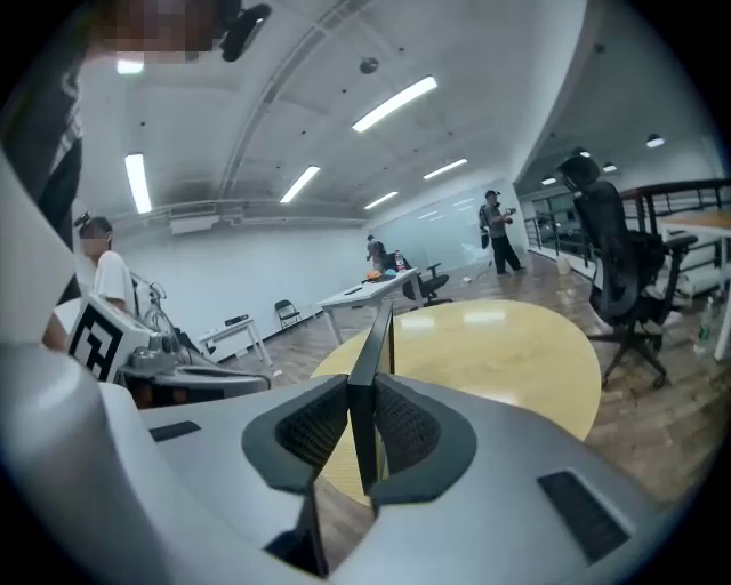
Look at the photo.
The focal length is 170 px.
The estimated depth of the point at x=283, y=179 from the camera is 11.9 ft.
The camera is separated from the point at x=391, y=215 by 20.2 ft.
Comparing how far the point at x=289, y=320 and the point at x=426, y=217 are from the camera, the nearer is the point at x=289, y=320.
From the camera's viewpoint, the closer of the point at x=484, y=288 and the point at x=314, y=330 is the point at x=484, y=288.
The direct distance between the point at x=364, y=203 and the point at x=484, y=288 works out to 17.5 ft.
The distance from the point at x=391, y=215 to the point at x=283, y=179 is 12.9 ft.
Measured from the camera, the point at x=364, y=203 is 20.6 ft away.
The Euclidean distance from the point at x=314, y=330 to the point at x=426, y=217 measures 16.5 ft.
